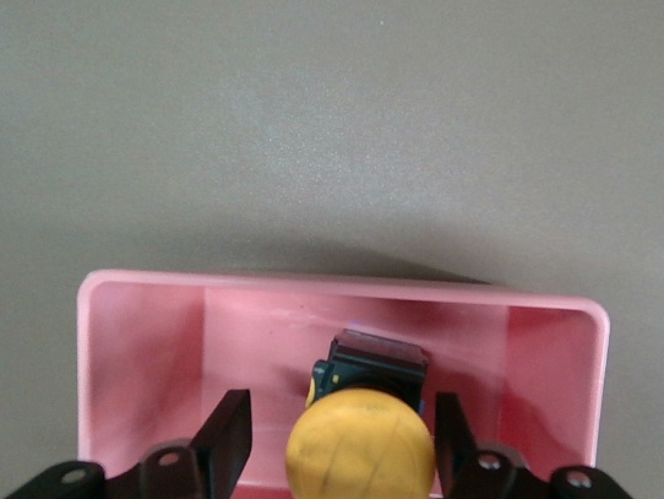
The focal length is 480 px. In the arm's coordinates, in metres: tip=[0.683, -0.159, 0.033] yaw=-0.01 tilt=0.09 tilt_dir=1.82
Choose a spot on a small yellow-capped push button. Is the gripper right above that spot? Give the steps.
Small yellow-capped push button: at (358, 460)
Spot straight below the gripper: (345, 416)
Gap right in the picture ~ 0.007 m
Gap up in the picture ~ 0.008 m, after correcting for the viewing angle (in raw pixels, the point is below the landing spot)
Picture right, in the arm's axes = (cos(yaw), sin(yaw)) = (cos(-0.01), sin(-0.01)) = (1.000, -0.010)
Picture up, in the arm's axes = (-sin(yaw), cos(yaw)) = (0.010, 1.000)
Move = gap right * picture right + gap up * picture up = 0.007 * (1.000, -0.010) + 0.008 * (0.010, 1.000) = (0.007, 0.008) m
Goal = tip + move = (0.683, -0.159) + (0.007, 0.008) = (0.690, -0.151) m
Length of the move = sqrt(0.007**2 + 0.008**2) = 0.011 m
Lined up (within 0.02 m)? 0.011 < 0.02, so yes
